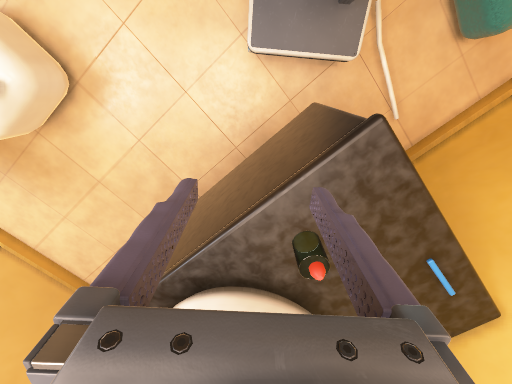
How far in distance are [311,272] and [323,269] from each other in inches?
1.04

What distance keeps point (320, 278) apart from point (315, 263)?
0.032 meters

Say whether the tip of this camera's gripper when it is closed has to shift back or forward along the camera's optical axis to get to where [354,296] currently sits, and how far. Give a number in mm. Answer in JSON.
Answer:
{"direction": "back", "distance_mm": 74}

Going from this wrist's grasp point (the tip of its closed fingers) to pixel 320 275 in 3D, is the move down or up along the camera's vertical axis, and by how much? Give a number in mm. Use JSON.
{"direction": "down", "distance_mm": 175}

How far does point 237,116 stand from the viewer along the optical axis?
4.831 feet

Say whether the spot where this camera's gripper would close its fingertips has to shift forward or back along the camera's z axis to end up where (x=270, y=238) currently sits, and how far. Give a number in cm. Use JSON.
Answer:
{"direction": "forward", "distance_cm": 43.7}

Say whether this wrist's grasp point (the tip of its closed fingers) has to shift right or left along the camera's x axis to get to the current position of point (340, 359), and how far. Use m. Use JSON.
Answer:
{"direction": "right", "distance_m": 0.019}

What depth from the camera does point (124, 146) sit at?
154.6 cm

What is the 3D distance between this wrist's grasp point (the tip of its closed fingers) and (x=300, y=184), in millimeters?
388

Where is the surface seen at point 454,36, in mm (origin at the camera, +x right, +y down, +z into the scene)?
(1107, -867, 1304)

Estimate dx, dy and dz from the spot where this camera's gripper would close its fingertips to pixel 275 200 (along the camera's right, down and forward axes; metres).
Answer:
(0.047, 0.019, 0.390)

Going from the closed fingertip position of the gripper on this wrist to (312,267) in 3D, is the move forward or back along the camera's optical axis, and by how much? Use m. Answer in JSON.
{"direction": "forward", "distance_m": 0.339}

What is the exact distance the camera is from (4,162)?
158.3cm

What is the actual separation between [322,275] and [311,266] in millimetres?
30

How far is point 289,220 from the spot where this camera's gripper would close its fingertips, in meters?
0.428

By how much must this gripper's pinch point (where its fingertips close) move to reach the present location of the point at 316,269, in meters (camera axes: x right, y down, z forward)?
(0.130, 0.165, 0.332)

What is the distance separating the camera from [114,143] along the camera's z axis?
1537mm

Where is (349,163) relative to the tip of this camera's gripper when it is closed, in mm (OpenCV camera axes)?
(209, -65, 353)

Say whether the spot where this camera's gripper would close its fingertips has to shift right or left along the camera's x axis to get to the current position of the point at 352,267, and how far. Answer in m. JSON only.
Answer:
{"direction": "right", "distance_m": 0.041}

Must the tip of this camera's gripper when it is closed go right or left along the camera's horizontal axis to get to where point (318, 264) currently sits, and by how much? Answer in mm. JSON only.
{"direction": "right", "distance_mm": 136}
